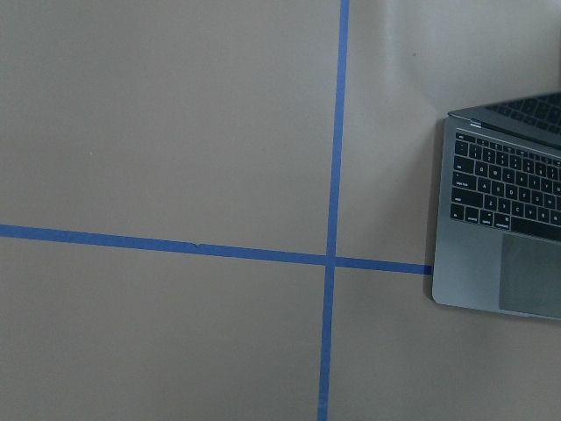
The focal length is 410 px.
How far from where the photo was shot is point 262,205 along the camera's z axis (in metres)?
0.394

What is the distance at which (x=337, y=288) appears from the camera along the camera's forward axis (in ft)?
1.325

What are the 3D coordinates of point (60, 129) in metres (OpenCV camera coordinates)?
(-0.192, -0.072, 0.354)

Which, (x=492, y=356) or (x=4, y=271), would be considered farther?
(x=492, y=356)

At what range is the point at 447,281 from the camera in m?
0.433

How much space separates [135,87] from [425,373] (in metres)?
0.401

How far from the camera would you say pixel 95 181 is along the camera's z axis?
357 mm

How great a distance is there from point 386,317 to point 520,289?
0.170 m

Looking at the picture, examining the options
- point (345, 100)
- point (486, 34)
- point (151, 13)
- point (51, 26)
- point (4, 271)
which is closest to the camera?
point (4, 271)

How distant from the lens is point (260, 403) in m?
0.370

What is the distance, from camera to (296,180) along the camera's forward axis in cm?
40.7

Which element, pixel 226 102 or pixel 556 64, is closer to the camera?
pixel 226 102

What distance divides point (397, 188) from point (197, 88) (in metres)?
0.230

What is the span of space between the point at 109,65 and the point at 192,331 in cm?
25.4

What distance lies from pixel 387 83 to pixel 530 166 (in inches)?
8.03

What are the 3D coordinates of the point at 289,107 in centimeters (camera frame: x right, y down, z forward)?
(0.9, -10.7, 41.5)

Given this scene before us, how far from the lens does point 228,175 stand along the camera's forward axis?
0.389 metres

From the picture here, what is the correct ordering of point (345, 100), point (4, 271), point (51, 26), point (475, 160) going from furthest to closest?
point (475, 160) > point (345, 100) > point (51, 26) > point (4, 271)

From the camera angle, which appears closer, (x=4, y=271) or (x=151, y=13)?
(x=4, y=271)

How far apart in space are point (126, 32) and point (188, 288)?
0.246 meters

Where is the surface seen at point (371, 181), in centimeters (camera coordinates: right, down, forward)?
(9.6, -3.3, 42.9)

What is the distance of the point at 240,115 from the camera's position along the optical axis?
0.399 m

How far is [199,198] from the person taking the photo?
0.379 meters
